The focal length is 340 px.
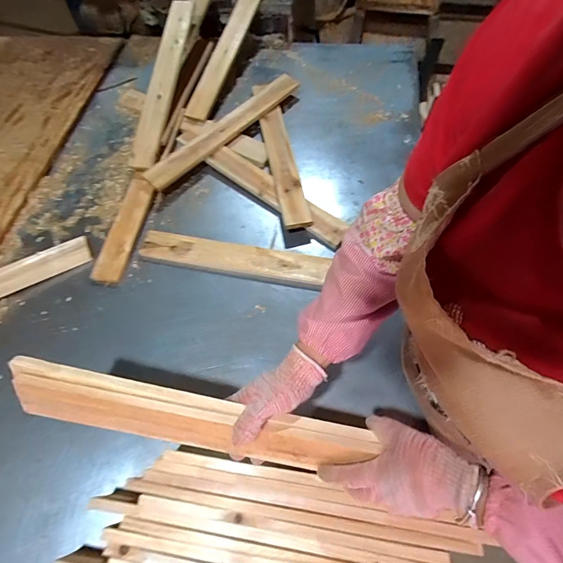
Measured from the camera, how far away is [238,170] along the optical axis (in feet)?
2.596

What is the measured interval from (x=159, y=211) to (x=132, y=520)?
0.588 metres

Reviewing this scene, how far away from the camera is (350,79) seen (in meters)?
0.900

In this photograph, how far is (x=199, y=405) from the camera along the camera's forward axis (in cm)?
41.8

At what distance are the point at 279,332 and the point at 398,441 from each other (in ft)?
0.979

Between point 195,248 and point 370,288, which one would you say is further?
point 195,248

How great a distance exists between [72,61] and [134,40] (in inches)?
7.90

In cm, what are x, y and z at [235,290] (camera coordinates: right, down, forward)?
(-9.3, 1.8, 67.8)

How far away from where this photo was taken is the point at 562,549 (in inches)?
11.45

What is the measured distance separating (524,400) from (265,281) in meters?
0.504

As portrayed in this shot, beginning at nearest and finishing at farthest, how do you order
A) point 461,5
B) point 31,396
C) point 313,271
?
point 31,396 → point 313,271 → point 461,5

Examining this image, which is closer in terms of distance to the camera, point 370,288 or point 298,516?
point 370,288

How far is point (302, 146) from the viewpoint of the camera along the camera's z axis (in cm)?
83.0

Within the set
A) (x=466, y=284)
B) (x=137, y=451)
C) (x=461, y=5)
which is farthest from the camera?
(x=461, y=5)

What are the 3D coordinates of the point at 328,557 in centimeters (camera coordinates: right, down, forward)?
(6.1, 35.9, 43.7)

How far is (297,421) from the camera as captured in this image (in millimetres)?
421

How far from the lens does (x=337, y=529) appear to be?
1.475 feet

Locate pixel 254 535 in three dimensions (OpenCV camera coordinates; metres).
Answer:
(-0.036, 0.341, 0.451)

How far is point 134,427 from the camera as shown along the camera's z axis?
0.425 m

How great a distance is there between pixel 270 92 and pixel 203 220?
38.3 centimetres

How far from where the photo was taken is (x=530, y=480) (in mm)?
226

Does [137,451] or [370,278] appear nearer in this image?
[370,278]

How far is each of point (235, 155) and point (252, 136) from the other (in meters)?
0.079
